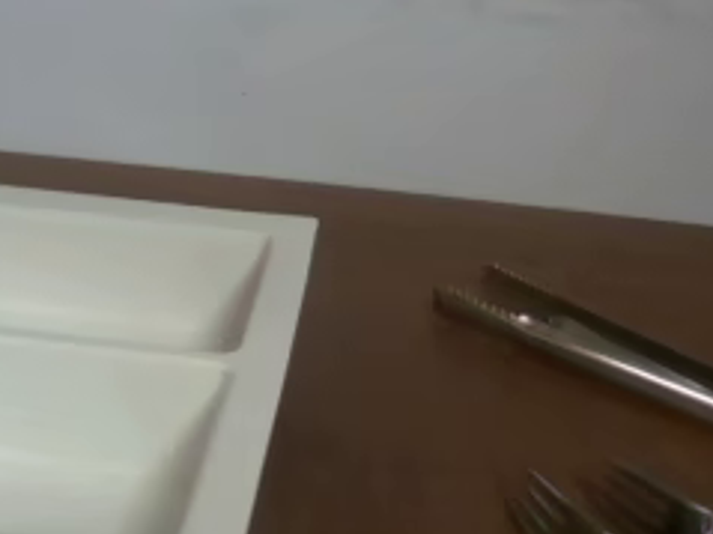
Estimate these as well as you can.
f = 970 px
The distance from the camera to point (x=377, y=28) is 58.1 centimetres.
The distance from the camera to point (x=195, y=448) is 34.2 centimetres.
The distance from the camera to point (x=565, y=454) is 39.1 centimetres.
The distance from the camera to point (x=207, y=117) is 61.0 centimetres.
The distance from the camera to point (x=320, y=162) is 61.9 centimetres.
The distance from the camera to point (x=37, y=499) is 33.4 centimetres.
